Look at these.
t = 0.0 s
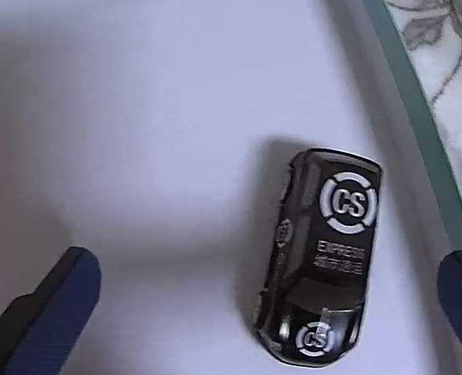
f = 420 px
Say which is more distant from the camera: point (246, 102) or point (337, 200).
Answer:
point (246, 102)
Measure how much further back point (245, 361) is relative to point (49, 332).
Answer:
around 2.0 inches
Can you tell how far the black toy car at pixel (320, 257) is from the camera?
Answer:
around 4.7 inches
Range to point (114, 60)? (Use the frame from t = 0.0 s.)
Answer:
around 6.5 inches
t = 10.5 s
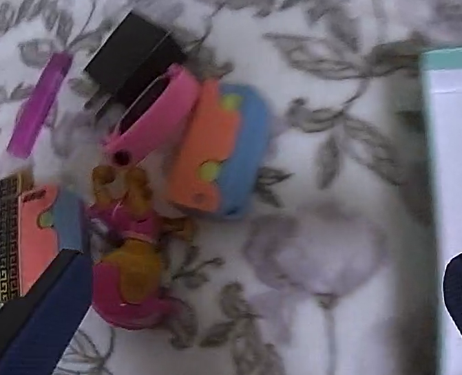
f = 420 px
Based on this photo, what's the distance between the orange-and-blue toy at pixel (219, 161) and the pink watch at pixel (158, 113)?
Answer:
around 1.5 inches
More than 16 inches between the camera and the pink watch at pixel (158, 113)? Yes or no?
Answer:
no
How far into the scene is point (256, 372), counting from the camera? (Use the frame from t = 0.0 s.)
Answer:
around 5.4 inches
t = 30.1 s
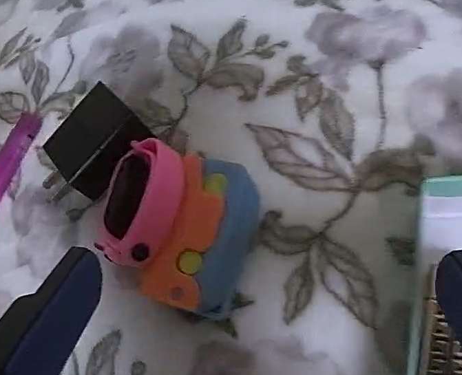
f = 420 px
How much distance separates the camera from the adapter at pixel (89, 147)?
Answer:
around 8.3 inches
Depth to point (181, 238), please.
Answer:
around 7.2 inches
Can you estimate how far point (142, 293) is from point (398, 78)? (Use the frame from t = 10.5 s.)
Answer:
around 6.7 inches
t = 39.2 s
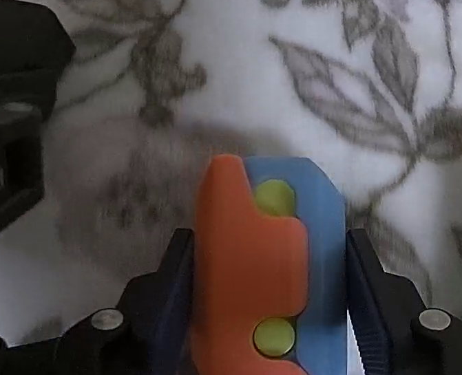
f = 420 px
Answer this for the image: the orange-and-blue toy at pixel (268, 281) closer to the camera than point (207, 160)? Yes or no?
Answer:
yes
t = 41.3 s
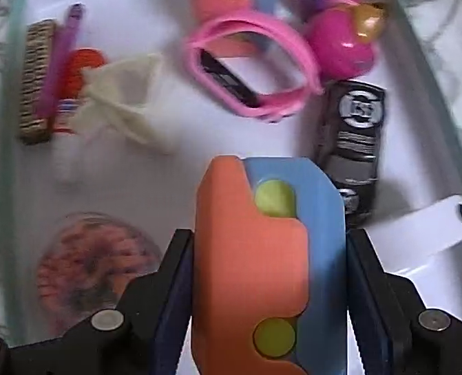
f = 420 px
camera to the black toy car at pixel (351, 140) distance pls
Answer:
around 7.3 inches
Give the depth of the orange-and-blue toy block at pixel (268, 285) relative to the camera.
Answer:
around 4.1 inches
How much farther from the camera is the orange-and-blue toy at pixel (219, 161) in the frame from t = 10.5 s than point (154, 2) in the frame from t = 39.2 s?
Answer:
1.8 inches
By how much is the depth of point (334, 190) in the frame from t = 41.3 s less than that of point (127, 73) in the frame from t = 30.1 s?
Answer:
5.9 inches
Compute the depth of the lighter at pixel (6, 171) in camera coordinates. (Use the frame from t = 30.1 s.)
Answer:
around 9.7 inches
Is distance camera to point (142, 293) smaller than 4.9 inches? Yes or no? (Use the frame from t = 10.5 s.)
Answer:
no
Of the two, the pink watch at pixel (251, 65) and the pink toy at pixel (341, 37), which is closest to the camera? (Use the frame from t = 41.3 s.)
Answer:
the pink toy
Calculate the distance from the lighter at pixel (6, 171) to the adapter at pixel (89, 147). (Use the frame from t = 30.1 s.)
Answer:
around 3.2 inches
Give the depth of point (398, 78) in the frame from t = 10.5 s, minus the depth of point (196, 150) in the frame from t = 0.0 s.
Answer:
2.2 inches
